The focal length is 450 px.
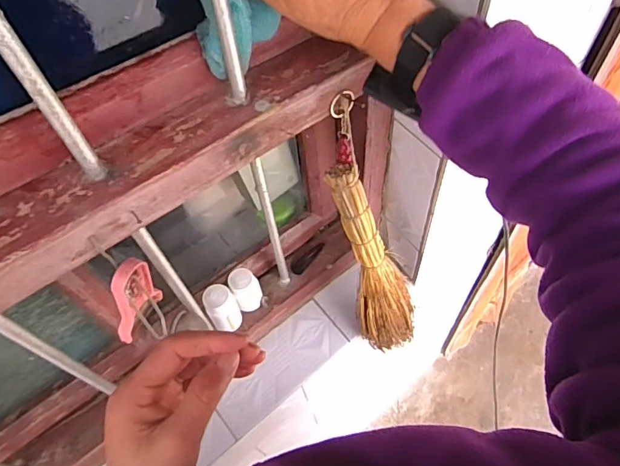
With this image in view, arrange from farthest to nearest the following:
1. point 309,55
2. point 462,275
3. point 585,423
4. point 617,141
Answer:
point 462,275, point 309,55, point 617,141, point 585,423

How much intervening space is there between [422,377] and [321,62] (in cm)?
131.3

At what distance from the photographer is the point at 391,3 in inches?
12.47

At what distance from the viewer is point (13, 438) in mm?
574

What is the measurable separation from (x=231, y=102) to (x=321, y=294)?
393 millimetres

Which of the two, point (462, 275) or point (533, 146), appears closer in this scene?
point (533, 146)

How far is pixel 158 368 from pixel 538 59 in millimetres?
315

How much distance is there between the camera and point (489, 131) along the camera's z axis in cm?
28.8

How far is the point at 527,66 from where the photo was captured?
0.28 metres

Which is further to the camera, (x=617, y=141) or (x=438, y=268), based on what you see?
(x=438, y=268)

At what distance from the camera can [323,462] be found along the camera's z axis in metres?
0.32

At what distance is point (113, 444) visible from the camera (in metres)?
0.29

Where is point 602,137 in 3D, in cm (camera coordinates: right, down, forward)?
(18.0, -5.9, 25.6)

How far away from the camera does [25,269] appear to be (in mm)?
344

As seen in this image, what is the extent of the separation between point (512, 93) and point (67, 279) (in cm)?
42.8

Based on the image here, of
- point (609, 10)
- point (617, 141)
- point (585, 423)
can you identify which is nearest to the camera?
point (585, 423)

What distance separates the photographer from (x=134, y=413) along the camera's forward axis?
284mm

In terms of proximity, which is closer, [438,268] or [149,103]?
[149,103]

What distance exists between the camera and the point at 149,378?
0.29 meters

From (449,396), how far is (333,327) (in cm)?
97.1

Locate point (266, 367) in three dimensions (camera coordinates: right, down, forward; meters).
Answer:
(-0.059, 0.193, 0.664)

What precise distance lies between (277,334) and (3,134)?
0.44 metres

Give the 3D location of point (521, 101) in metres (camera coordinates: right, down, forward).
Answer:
(0.136, -0.084, 0.273)
